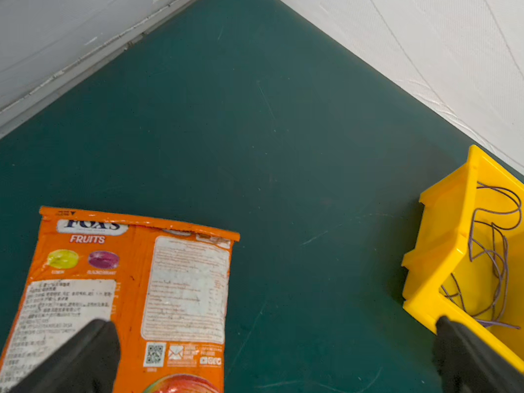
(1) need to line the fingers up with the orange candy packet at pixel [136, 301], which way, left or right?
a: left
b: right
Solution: a: left
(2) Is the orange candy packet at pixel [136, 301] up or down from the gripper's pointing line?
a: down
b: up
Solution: a: down
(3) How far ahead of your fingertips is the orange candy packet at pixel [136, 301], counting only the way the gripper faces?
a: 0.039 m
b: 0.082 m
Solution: b: 0.082 m
